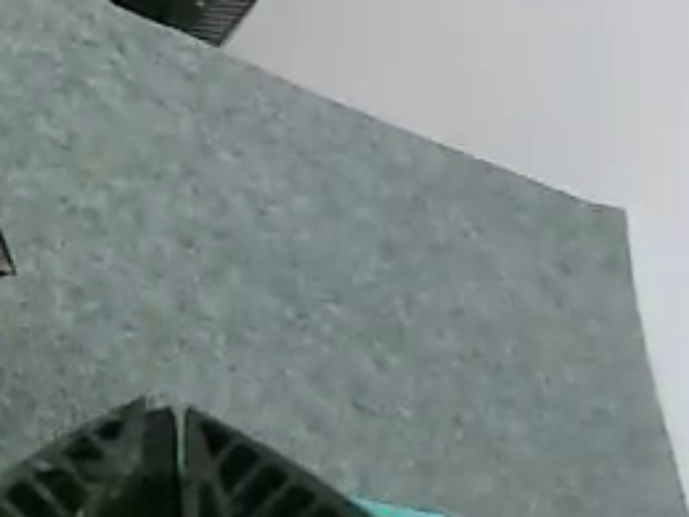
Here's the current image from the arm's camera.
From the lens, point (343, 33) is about 116.6 centimetres away.
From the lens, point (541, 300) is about 66.4 centimetres away.
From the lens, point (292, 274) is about 57.1 centimetres away.
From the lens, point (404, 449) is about 55.0 centimetres away.
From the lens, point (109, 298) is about 50.5 centimetres away.
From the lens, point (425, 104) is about 101.0 centimetres away.
